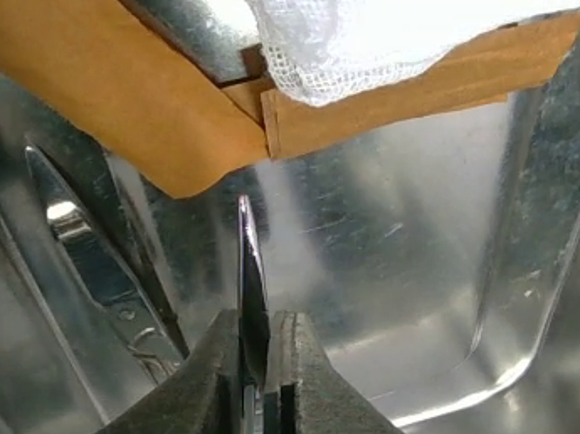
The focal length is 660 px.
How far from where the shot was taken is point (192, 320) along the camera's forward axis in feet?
0.546

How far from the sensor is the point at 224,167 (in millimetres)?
129

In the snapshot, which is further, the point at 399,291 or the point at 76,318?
the point at 399,291

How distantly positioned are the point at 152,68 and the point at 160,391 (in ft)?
0.173

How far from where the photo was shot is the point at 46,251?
0.449ft

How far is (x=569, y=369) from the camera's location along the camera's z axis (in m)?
0.216

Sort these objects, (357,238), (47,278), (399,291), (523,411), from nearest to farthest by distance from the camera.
(47,278) → (357,238) → (399,291) → (523,411)

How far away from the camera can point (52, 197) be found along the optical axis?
0.129m

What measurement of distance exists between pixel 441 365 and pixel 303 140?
0.395ft

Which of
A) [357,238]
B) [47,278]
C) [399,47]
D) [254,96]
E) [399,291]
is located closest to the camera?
[399,47]

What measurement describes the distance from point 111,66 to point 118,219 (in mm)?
38

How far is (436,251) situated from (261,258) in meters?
0.049

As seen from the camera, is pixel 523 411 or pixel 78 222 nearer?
pixel 78 222

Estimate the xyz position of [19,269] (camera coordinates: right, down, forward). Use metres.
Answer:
(-0.057, 0.011, 0.139)

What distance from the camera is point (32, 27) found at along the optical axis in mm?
102

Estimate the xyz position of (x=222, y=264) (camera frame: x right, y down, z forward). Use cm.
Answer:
(-1.6, 1.1, 15.6)

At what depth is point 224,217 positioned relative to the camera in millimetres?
146

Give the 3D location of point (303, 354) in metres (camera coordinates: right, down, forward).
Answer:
(0.002, 0.023, 0.112)

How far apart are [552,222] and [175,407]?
0.430 feet

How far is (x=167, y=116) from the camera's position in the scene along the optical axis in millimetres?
118

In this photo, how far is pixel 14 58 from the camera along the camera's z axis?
4.10 inches

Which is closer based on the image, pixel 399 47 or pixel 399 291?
pixel 399 47
